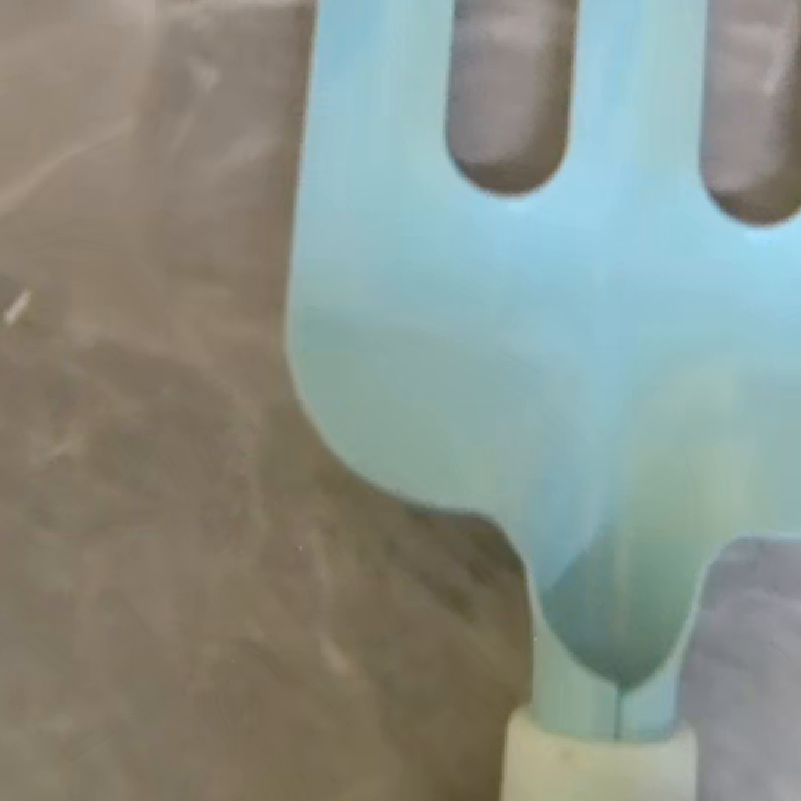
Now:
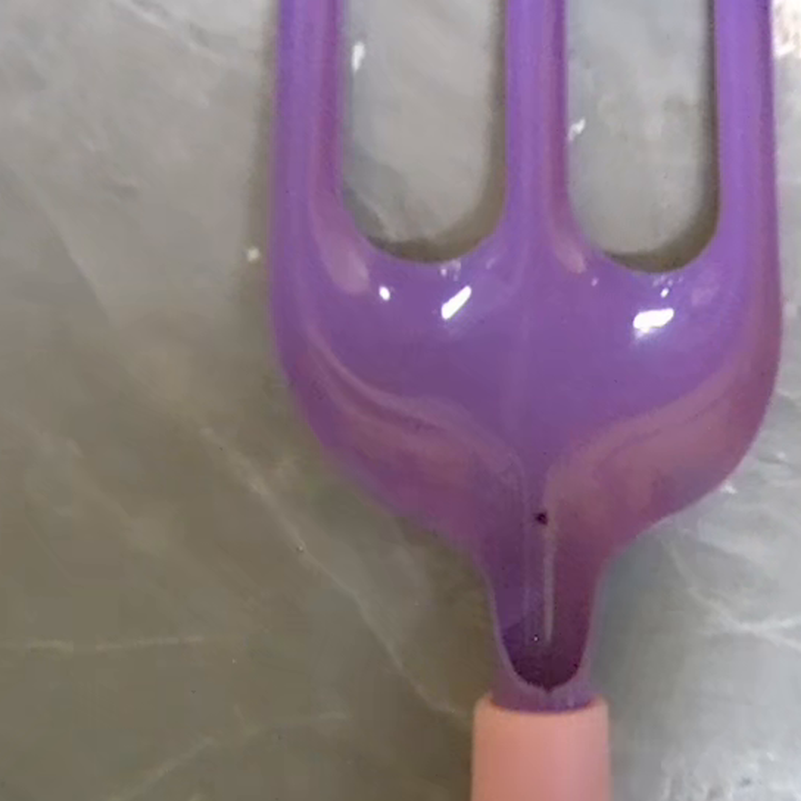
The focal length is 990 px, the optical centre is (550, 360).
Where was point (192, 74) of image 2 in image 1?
out of view
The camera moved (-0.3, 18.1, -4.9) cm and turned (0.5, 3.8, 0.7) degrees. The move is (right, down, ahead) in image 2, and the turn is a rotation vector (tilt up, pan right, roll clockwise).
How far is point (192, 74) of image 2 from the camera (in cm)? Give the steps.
Match in image 1: out of view, so can't triangulate
Depth ≈ 13.3 cm
